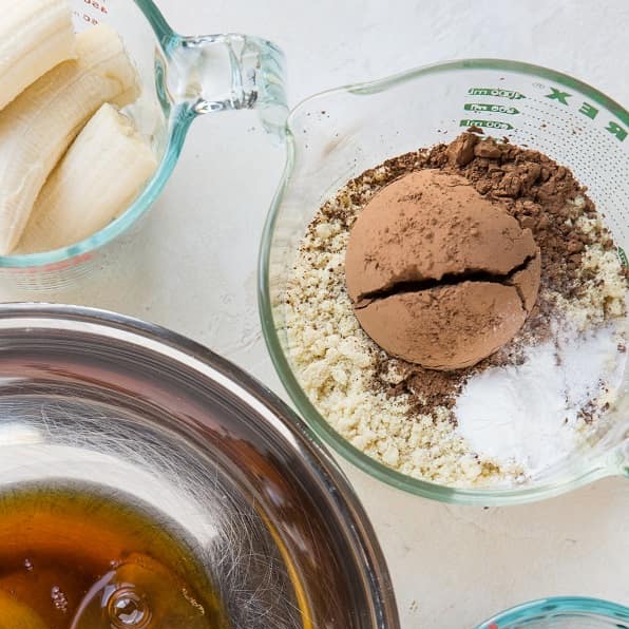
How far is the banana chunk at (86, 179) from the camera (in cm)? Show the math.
Opposite edges: (120, 110), (17, 254)
Physical size: about 6.1 cm
Size in pixels = sqrt((120 - 17)^2 + (254 - 110)^2) = 177 px
Focal length: about 1880 px
Distance from the camera = focal length * physical size / size in pixels = 1880 * 6.1 / 177 = 64.8 cm
